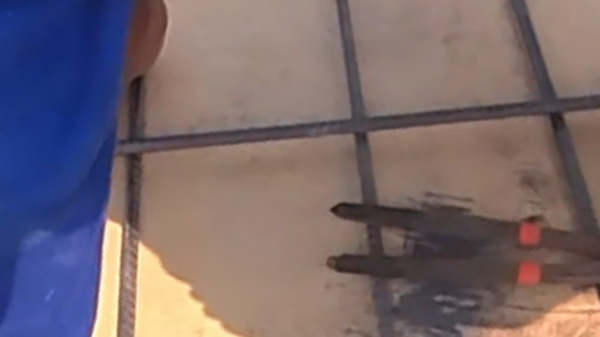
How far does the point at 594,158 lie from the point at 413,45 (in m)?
0.17

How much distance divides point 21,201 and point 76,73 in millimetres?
49

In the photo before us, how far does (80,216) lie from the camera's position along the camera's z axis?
37.3cm

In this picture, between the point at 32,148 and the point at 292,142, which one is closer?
the point at 32,148

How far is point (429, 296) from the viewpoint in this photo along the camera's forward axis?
0.62 m

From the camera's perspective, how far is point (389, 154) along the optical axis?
68.8 cm

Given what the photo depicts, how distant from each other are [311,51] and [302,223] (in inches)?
6.37

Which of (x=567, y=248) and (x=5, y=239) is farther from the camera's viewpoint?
(x=567, y=248)

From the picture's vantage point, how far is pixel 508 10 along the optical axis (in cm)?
76.4

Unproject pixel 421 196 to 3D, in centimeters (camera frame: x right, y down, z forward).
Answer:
(8.4, 1.9, 66.8)

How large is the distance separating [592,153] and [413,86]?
14.1cm

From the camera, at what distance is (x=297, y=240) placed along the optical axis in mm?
658

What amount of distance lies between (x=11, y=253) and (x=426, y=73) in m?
0.44

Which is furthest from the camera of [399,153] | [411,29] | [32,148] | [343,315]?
[411,29]

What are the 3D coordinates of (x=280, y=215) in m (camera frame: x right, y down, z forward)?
(-0.013, 0.032, 0.669)

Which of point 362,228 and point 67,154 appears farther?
point 362,228

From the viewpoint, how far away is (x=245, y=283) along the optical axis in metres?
0.64

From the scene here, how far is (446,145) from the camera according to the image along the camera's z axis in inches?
27.28

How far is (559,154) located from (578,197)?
3.8cm

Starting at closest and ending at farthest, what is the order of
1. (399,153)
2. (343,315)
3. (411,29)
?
(343,315), (399,153), (411,29)

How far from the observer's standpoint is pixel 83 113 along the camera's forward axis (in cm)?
36.2

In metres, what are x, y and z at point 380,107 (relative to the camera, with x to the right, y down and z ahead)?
(0.059, -0.045, 0.715)

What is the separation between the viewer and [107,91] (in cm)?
36.7
